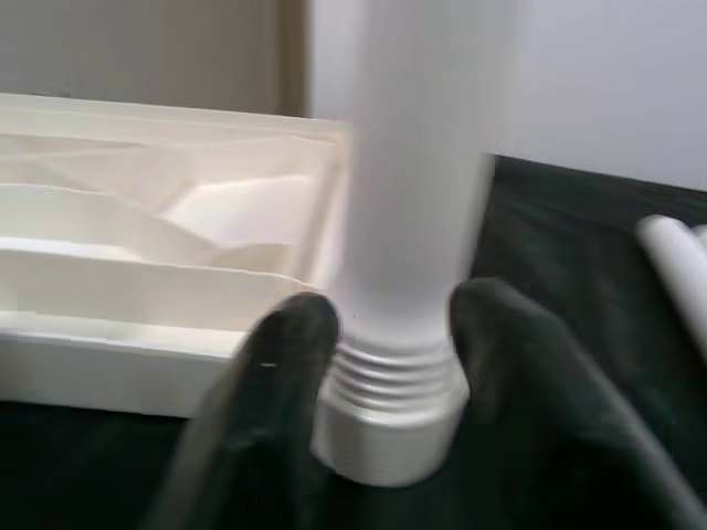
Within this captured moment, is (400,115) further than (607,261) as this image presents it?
No

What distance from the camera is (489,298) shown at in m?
0.09

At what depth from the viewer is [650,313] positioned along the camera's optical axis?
238mm

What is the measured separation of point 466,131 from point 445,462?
4.20 inches

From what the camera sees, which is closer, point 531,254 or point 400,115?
point 400,115

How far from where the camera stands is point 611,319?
0.23 m

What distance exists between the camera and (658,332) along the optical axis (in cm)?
22.2

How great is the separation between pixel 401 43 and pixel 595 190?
37.6cm

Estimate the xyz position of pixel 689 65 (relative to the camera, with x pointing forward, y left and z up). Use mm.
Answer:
(374, -283, 163)

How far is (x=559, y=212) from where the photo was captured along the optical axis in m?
0.35

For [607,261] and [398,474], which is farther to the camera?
[607,261]

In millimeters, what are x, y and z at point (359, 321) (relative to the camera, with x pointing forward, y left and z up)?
(121, -2, -17)

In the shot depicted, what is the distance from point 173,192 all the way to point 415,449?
0.24m

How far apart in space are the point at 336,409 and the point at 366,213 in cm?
6.0

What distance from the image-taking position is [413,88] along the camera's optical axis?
0.300 ft

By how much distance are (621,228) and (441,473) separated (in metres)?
0.28

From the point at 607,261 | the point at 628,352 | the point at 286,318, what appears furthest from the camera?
the point at 607,261

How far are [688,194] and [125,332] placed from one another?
45.9 cm

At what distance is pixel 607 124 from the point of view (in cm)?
40.9

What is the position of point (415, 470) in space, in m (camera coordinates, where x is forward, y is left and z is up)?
(0.136, -0.019, -0.065)

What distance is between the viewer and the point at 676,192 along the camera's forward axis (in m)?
0.40

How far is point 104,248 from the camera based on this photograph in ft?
0.77

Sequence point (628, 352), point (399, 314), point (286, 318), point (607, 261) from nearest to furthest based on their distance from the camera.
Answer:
point (286, 318)
point (399, 314)
point (628, 352)
point (607, 261)
